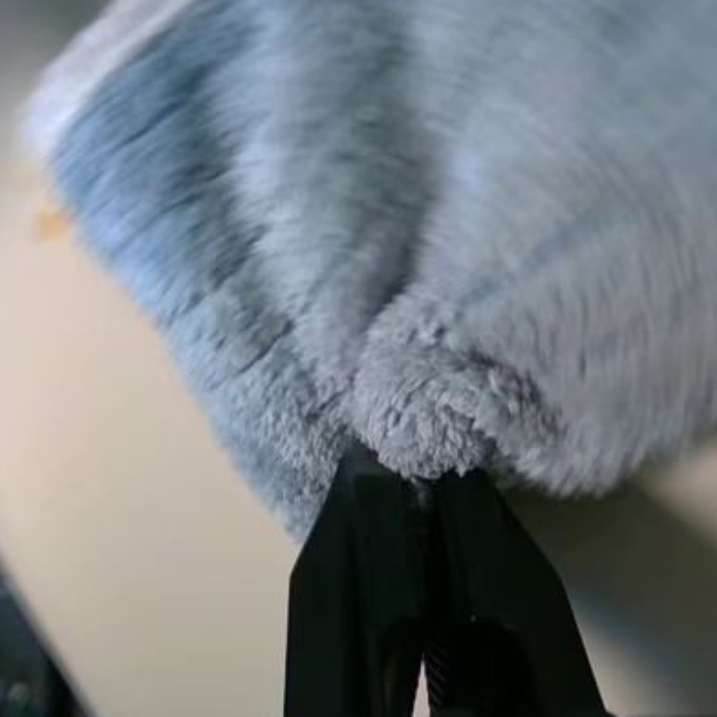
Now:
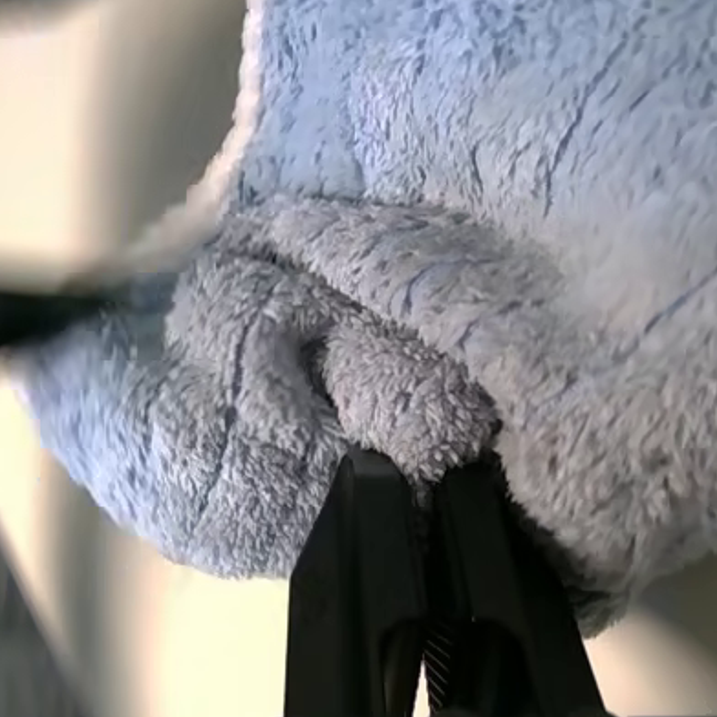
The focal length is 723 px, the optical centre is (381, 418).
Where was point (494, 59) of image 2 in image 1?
out of view
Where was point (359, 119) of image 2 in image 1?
out of view
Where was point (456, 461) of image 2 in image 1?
moved
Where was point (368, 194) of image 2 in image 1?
out of view
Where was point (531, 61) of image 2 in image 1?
out of view
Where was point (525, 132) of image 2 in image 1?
out of view
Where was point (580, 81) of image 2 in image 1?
out of view
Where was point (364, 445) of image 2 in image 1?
moved
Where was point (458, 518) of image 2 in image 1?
on the gripper
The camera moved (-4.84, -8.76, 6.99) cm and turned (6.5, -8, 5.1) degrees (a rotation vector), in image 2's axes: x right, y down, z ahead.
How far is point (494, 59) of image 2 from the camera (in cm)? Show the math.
Match in image 1: out of view, so can't triangulate
Estimated depth ≈ 12.0 cm
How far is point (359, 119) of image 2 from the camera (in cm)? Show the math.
Match in image 1: out of view, so can't triangulate
Estimated depth ≈ 13.6 cm
